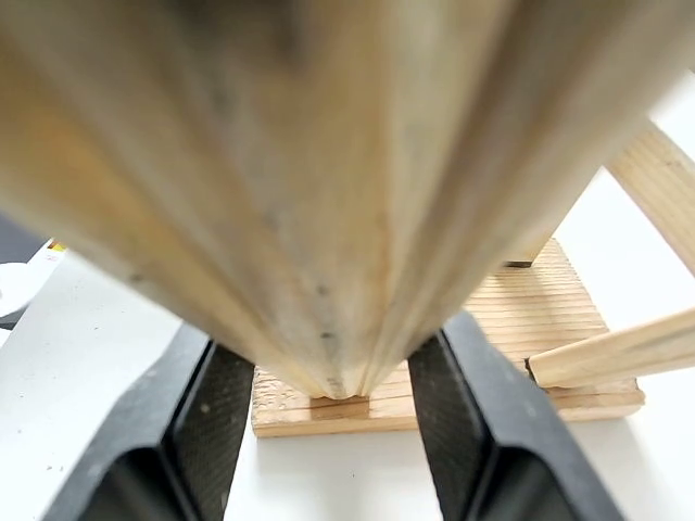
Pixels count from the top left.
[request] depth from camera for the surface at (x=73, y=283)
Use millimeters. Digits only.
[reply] 249
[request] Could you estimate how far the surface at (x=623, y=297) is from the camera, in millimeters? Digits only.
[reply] 250
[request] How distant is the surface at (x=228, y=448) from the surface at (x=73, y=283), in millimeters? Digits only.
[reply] 250
